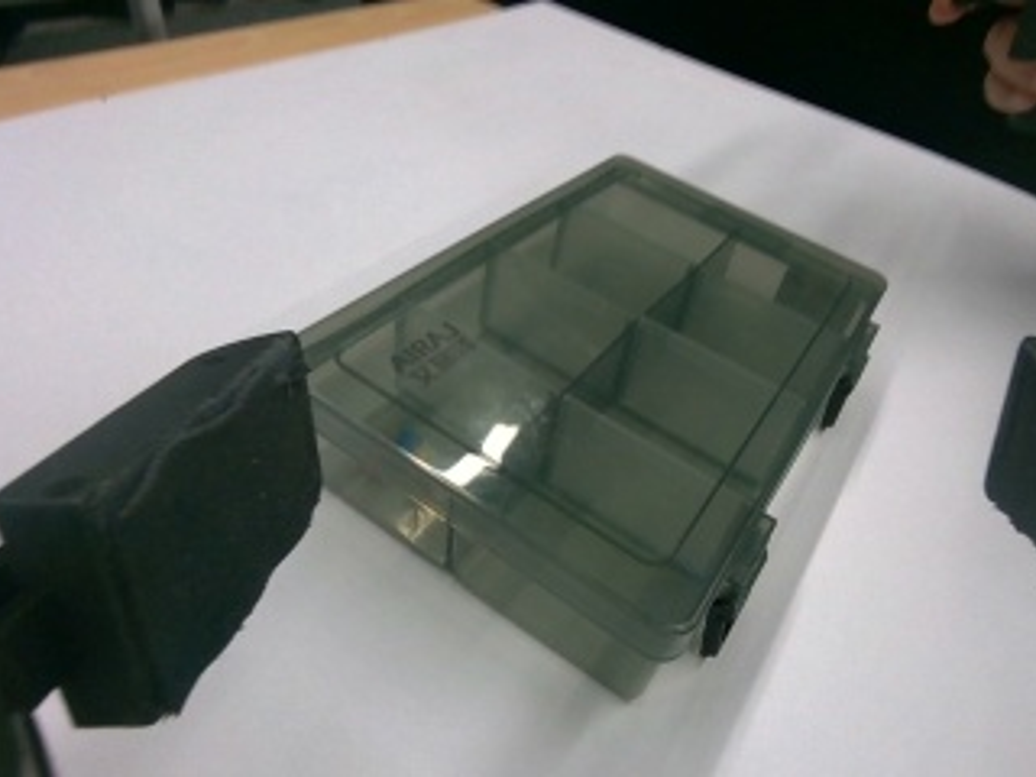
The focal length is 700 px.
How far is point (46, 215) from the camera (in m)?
0.284
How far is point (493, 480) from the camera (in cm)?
18.3
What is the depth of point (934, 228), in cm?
45.4
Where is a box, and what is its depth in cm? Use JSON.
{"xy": [574, 390], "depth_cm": 21.9}
